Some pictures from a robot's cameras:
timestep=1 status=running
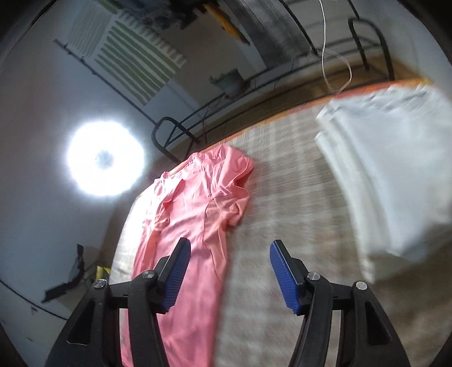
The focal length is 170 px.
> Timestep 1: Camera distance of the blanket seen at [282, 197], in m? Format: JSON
{"value_m": 0.222}
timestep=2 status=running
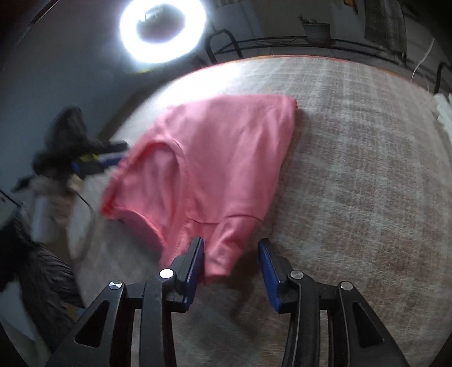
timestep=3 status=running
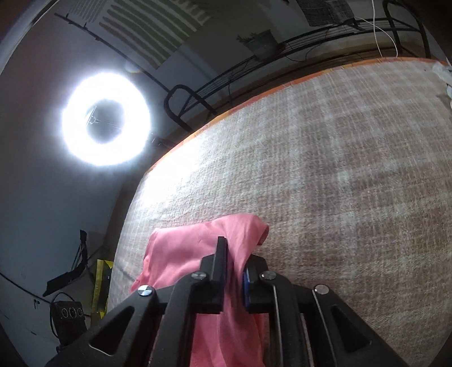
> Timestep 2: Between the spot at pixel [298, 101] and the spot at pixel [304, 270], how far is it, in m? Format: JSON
{"value_m": 0.227}
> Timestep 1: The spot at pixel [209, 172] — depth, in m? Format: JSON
{"value_m": 0.363}
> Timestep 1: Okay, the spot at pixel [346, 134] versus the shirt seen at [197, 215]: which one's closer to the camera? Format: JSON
{"value": "spot at pixel [346, 134]"}
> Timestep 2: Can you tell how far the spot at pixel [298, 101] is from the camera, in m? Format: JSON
{"value_m": 0.215}
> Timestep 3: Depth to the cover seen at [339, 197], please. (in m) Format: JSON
{"value_m": 0.131}
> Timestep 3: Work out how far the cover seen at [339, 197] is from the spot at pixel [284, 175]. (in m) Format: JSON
{"value_m": 0.069}
